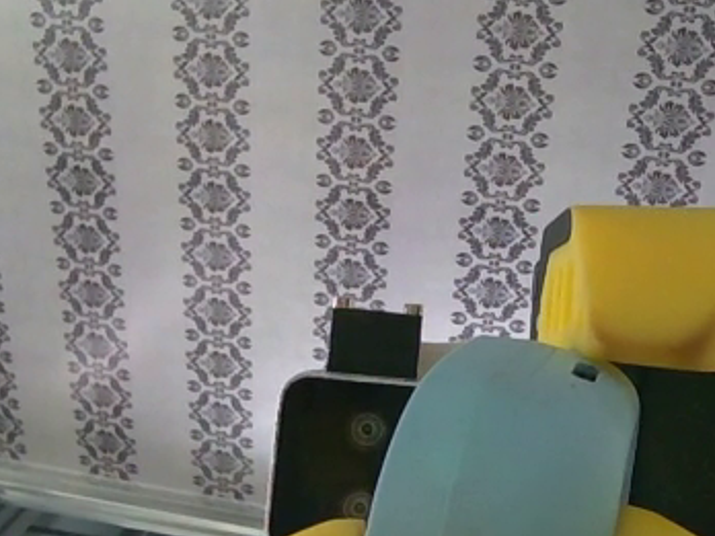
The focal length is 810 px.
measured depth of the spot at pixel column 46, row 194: 0.831 m
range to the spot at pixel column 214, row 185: 0.782 m
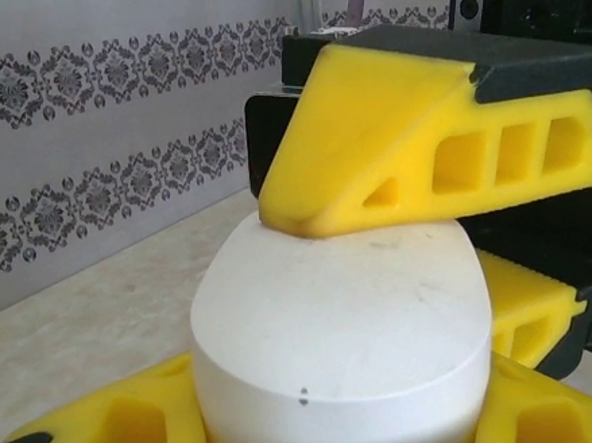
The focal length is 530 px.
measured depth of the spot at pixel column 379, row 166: 0.079 m
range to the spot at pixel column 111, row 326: 0.498 m
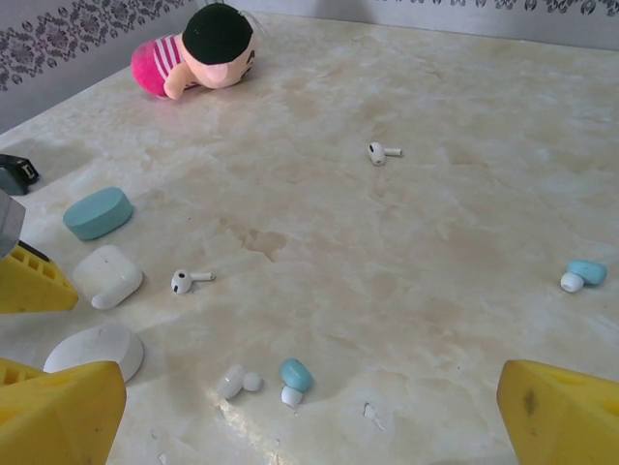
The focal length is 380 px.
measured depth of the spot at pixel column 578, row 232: 0.274 m
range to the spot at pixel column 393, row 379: 0.229 m
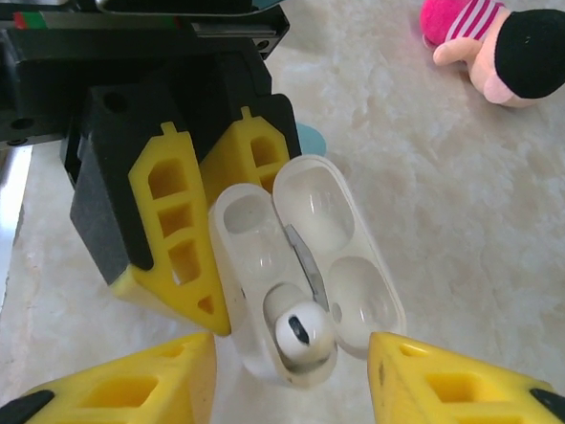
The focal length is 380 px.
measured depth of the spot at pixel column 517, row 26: 0.376 m
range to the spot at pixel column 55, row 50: 0.088 m
